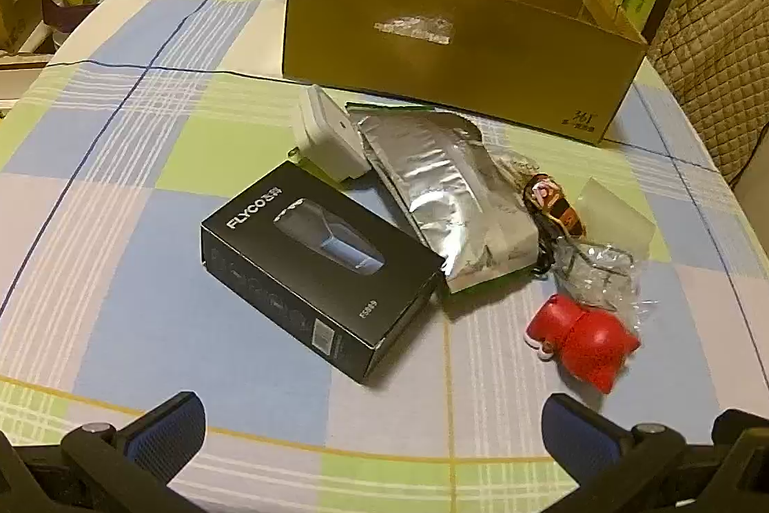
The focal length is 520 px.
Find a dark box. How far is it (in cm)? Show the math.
Location: (305, 254)
Edges: (273, 320), (357, 203)
Span in the image = sqrt((357 - 273)**2 + (320 - 203)**2) = 144 px
Actual span ~ 8.8 cm
Depth = focal length * actual span / span in the image = 520 * 8.8 / 144 = 31.8 cm
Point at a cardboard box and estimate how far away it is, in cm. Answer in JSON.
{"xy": [405, 8], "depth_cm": 40.6}
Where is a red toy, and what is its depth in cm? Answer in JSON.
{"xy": [592, 345], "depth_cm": 29.4}
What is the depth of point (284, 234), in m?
0.296
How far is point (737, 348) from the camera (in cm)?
36.4
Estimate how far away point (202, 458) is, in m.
0.252
